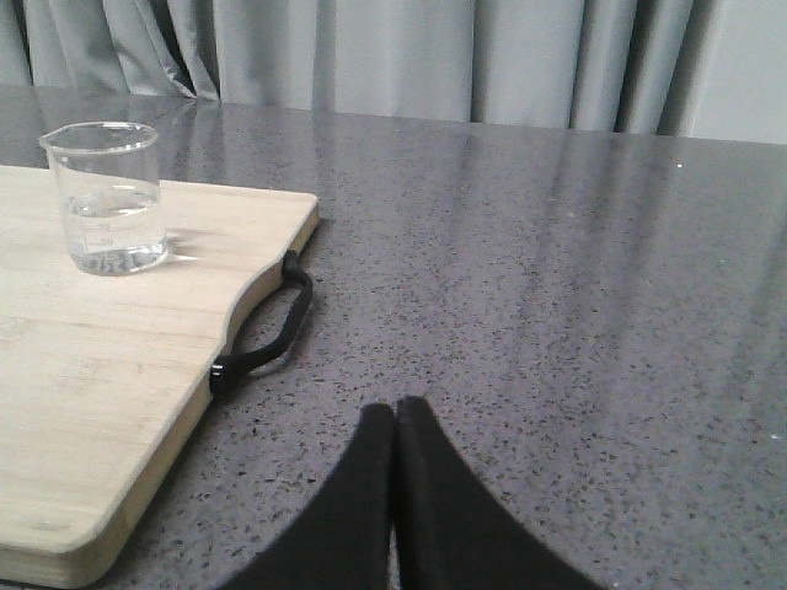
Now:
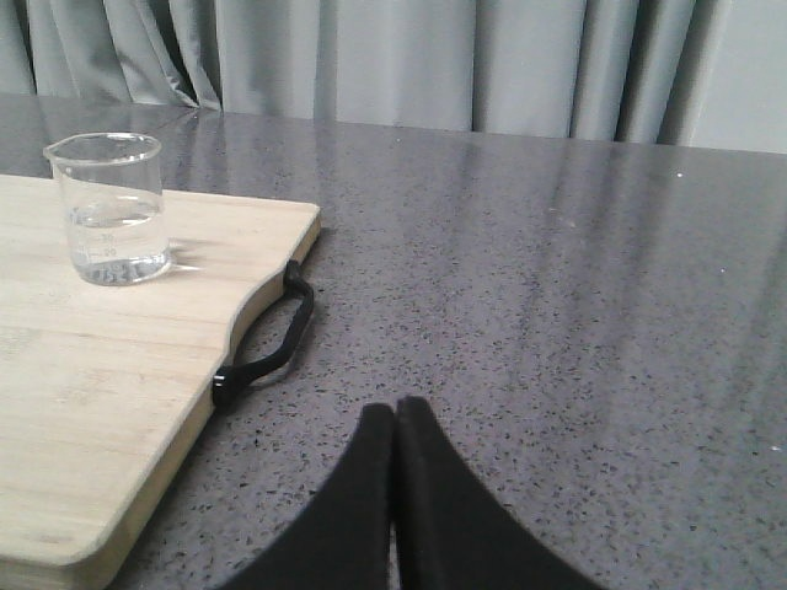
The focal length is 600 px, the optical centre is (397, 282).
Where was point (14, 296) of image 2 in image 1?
[10, 286]
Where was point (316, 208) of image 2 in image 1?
[315, 198]
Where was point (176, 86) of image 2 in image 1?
[173, 77]
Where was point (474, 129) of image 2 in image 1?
[473, 120]
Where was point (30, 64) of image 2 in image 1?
[26, 55]
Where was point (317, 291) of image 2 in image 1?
[316, 281]
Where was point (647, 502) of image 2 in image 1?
[646, 490]
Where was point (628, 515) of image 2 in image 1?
[627, 503]
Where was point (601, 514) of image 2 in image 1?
[600, 502]
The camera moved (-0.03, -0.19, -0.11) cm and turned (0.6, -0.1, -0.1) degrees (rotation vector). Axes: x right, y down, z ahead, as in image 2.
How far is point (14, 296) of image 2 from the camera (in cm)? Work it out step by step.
Match in image 1: (10, 286)
Lens distortion: small
With the camera's turn undone = (10, 286) rotated by (-0.6, 0.1, 0.1) degrees = (11, 292)
Shift in y = 292 - 296 = -4 px, too small to triangulate
Depth: about 27.8 cm
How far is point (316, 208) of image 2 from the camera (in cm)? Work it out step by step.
Match in image 1: (315, 198)
Lens distortion: small
With the camera's turn undone = (315, 198) rotated by (-0.6, 0.1, 0.1) degrees = (316, 204)
Shift in y = 204 - 208 = -4 px, too small to triangulate
Depth: about 39.1 cm
